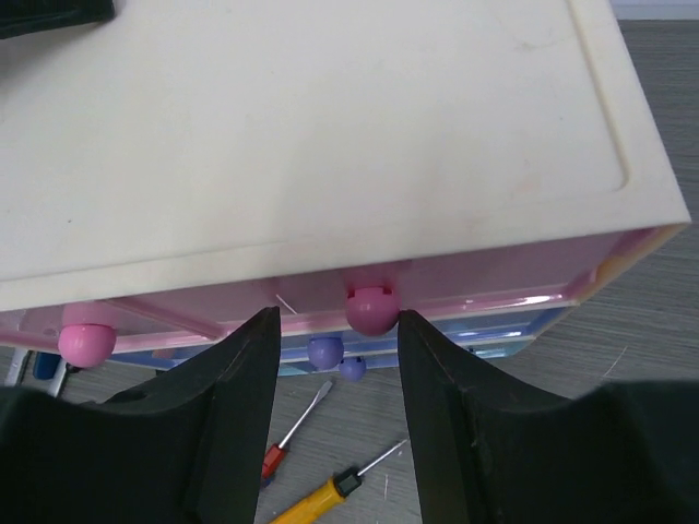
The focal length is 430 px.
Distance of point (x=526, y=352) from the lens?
around 12.4 inches
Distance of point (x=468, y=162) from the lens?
around 4.6 inches
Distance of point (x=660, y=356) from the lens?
around 11.7 inches
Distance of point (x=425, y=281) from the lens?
around 5.2 inches
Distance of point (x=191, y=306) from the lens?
around 5.6 inches
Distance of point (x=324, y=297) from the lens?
around 5.6 inches
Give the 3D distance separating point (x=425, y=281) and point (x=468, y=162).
around 1.5 inches
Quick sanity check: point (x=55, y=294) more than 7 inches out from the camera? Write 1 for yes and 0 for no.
0
